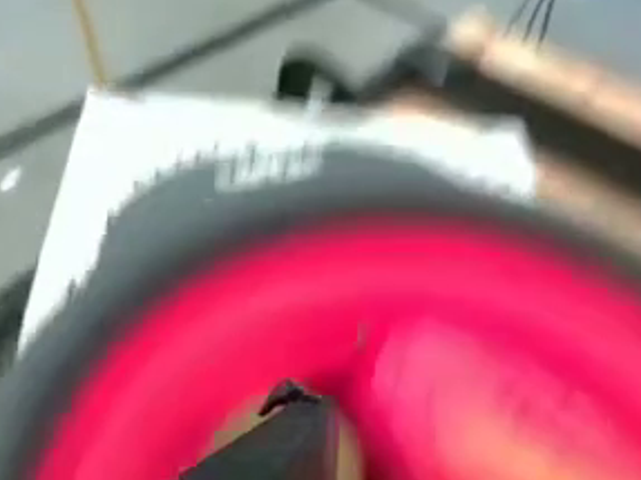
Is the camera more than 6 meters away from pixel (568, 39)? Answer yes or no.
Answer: no
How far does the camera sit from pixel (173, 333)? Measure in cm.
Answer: About 19.2 centimeters.
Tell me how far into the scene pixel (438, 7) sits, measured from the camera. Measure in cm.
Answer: Close to 270.8 centimeters.
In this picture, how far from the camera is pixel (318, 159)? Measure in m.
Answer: 0.216 meters, roughly.
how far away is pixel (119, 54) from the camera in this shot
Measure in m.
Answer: Estimated at 2.236 meters.
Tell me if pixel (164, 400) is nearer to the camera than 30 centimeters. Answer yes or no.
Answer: yes
